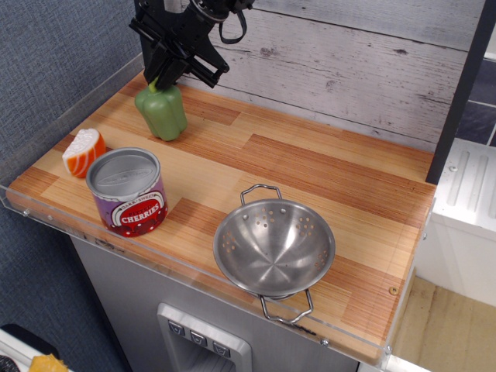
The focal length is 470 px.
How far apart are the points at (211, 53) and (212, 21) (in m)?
0.050
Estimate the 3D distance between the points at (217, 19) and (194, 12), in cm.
2.2
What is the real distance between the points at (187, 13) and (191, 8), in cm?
0.7
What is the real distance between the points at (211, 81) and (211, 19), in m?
0.076
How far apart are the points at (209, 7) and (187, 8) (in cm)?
2.3
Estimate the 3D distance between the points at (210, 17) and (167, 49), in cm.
6.9
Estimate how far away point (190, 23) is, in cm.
43.2
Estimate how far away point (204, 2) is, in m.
0.415
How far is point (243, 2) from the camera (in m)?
0.416
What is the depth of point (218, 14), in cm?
42.3
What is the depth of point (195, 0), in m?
0.412
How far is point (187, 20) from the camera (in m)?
0.430
